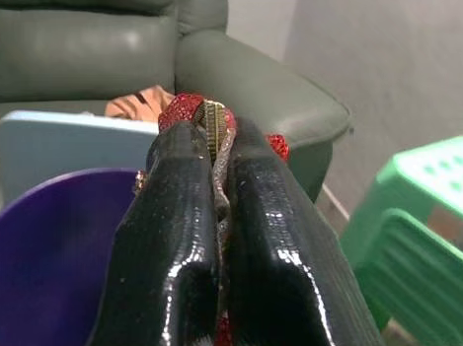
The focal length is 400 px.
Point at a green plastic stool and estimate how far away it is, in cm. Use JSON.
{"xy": [417, 239], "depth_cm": 57.3}
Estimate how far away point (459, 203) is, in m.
0.53
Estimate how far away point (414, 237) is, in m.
0.58
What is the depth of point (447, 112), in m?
0.89
